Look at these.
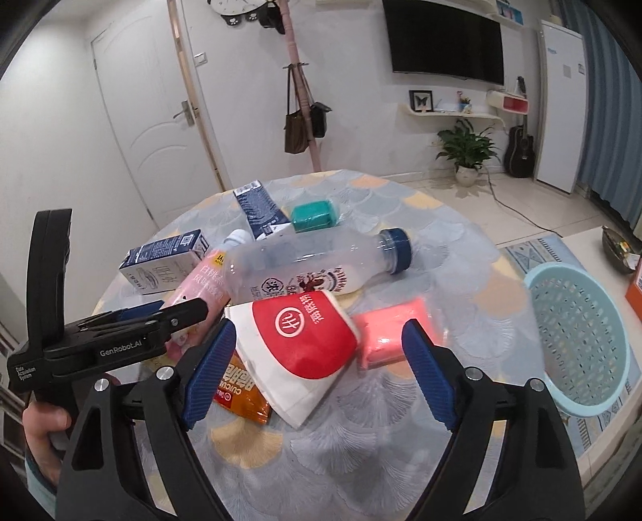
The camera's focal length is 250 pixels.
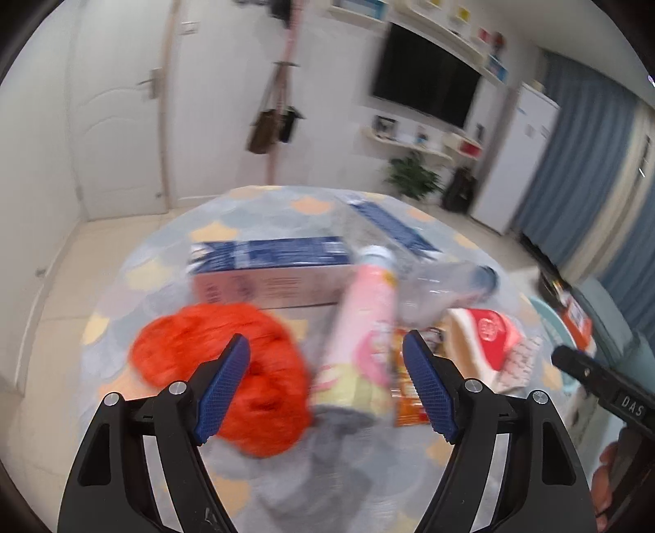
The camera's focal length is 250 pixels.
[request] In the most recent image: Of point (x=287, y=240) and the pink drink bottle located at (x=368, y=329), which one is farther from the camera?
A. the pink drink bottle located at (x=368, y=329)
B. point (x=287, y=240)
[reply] B. point (x=287, y=240)
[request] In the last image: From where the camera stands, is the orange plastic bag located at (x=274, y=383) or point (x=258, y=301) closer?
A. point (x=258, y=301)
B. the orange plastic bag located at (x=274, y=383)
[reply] B. the orange plastic bag located at (x=274, y=383)
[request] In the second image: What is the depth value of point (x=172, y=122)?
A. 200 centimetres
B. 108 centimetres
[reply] B. 108 centimetres
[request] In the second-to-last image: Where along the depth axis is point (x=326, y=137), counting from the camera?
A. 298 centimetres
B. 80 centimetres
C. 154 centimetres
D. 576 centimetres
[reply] C. 154 centimetres
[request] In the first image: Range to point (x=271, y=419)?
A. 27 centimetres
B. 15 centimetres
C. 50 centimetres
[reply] B. 15 centimetres
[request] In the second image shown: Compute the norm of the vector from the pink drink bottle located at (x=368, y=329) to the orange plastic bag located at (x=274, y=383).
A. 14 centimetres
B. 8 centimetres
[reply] B. 8 centimetres
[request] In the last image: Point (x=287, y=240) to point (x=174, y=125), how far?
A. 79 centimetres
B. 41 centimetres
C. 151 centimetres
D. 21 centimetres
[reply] C. 151 centimetres
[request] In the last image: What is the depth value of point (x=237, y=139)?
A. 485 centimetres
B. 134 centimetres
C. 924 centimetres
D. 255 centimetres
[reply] B. 134 centimetres
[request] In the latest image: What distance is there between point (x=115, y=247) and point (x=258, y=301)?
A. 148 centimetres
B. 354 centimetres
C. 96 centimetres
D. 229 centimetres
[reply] A. 148 centimetres
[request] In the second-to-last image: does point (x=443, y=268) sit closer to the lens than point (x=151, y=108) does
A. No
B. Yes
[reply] B. Yes
